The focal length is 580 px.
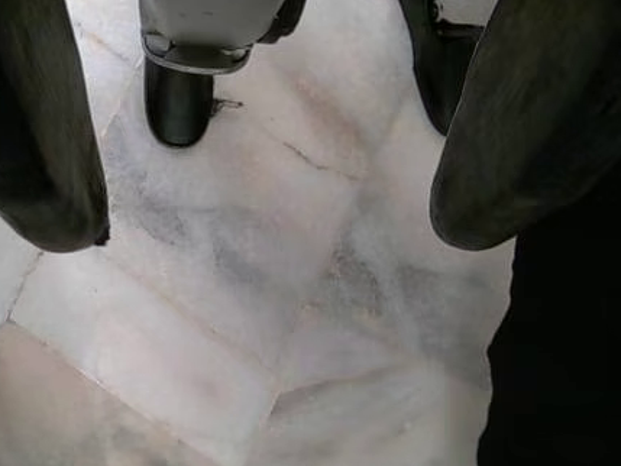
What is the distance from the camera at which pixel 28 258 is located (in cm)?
57.3

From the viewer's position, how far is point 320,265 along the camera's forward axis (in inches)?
25.31

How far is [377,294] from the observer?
0.658 m

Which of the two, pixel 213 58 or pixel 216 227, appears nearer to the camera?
pixel 213 58

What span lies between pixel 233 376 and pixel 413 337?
0.690 feet

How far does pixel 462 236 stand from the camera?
0.107m

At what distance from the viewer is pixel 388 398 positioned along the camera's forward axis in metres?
0.664

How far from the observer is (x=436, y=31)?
0.628 m

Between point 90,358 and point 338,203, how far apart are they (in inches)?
12.40

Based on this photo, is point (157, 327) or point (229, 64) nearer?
point (229, 64)

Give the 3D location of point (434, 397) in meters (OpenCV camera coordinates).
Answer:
(0.145, 0.193, 0.677)

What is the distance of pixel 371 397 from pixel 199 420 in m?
0.198

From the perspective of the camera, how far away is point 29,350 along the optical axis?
573 mm

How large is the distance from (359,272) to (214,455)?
260mm

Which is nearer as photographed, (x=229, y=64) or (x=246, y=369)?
(x=229, y=64)

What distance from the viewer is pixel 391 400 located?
26.18 inches

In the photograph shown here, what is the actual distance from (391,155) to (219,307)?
252 mm

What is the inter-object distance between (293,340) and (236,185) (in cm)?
18.1

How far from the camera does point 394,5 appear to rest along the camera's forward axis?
65.2cm

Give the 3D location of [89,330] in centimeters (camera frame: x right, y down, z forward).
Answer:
(-23.4, 10.3, 58.7)

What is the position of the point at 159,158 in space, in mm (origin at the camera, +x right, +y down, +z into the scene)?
(-158, -77, 603)
